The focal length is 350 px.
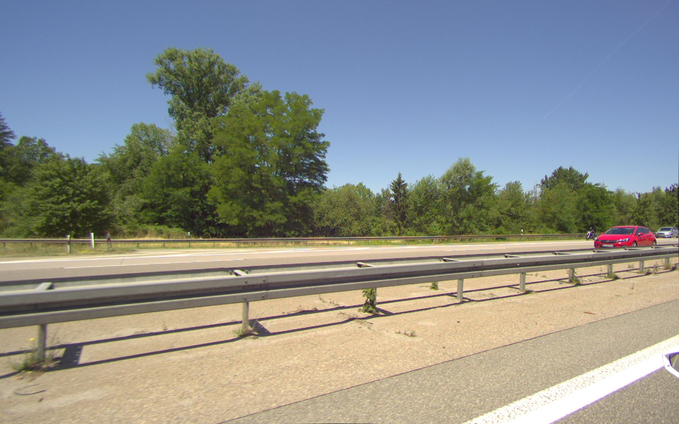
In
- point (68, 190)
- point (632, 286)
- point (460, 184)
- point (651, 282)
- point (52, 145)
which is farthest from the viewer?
point (52, 145)

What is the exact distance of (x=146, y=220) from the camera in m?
52.3

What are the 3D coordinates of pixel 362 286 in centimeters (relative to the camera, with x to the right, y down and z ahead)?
(29, 100, 502)

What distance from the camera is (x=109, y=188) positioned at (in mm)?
34980

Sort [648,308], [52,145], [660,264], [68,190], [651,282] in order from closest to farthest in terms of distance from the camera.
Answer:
1. [648,308]
2. [651,282]
3. [660,264]
4. [68,190]
5. [52,145]

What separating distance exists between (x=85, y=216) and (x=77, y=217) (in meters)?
0.84

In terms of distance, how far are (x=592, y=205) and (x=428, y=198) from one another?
111 ft

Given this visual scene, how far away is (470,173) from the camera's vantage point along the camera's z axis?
42296 mm

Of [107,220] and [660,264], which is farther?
[107,220]

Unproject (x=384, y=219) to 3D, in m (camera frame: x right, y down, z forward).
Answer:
(9.11, 1.10, 75.59)

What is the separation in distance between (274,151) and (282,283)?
117ft

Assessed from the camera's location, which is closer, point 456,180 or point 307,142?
point 307,142

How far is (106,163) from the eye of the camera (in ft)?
176

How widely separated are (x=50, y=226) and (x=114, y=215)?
16.6 feet

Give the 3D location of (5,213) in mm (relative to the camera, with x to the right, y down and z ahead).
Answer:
(-35278, -124, 36517)

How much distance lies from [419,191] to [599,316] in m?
36.6

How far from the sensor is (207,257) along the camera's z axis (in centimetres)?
1433

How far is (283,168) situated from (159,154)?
37.3m

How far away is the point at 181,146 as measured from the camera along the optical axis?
176ft

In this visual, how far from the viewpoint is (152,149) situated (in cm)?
5732

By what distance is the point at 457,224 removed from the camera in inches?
1720

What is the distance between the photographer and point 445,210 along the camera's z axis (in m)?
46.0

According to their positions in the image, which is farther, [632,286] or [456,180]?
[456,180]
